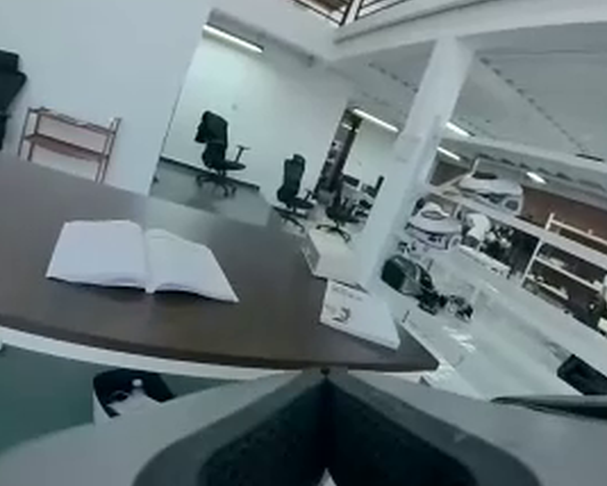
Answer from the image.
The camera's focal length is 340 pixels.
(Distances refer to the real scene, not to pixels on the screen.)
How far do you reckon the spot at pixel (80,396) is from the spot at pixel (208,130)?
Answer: around 459 cm
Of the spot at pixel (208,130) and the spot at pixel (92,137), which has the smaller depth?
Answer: the spot at pixel (92,137)
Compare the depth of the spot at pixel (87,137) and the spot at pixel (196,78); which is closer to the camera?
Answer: the spot at pixel (87,137)
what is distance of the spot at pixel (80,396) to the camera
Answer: around 136 cm
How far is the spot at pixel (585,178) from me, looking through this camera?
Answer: around 177 cm
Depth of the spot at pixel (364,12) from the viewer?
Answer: around 470 cm
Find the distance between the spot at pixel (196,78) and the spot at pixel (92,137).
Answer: around 321 cm
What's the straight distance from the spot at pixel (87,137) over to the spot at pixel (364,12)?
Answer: around 451 cm
